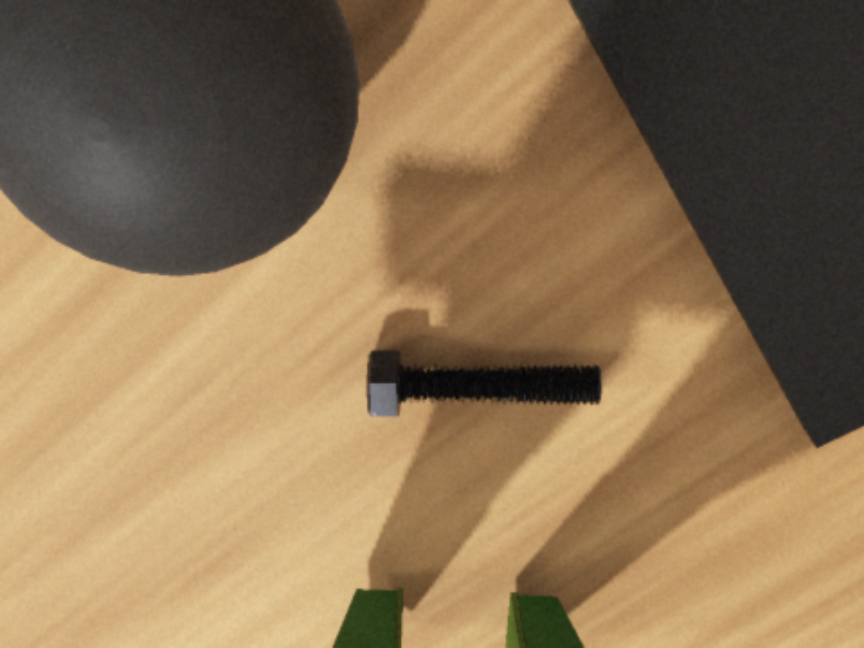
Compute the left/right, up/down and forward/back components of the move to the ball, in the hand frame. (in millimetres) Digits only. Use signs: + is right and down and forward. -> (-27, -85, -48)
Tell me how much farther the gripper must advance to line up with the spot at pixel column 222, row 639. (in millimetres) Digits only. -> 6
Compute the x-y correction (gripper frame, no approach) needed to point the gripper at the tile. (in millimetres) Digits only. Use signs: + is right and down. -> (48, -75)
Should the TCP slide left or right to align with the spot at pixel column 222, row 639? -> left
